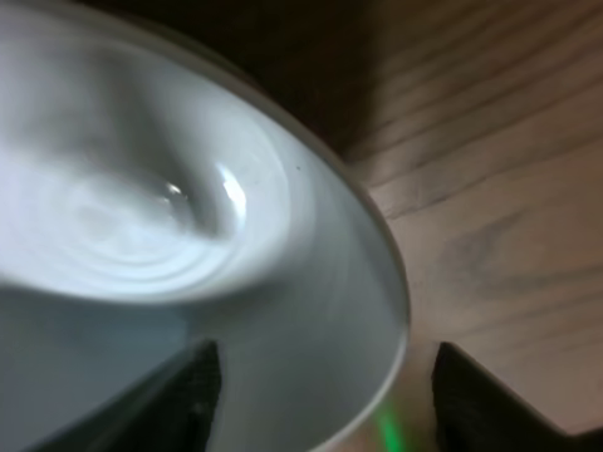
(1) Does the camera see the spot at x=226, y=299 at a greater distance than the spot at x=401, y=119?
(1) Yes
(2) No
Solution: 1
(2) distance from camera to the spot at x=415, y=69?
(1) 41 millimeters
(2) 88 millimeters
(3) 188 millimeters
(4) 19 millimeters
Solution: 2
(3) Say how far the spot at x=226, y=299 is from the spot at x=401, y=119.
(1) 253 millimeters
(2) 477 millimeters
(3) 71 millimeters
(4) 134 millimeters
Solution: 3
(4) What's the camera depth reading for the spot at x=481, y=84?
(1) 56 millimeters
(2) 34 millimeters
(3) 91 millimeters
Solution: 3
(5) How far into the scene is the spot at x=135, y=59, counting from the camera?
(1) 139 millimeters
(2) 82 millimeters
Solution: 2
(6) Would the spot at x=498, y=19 be more than 40 millimeters from the camera in this shot?
(1) No
(2) Yes
Solution: 2
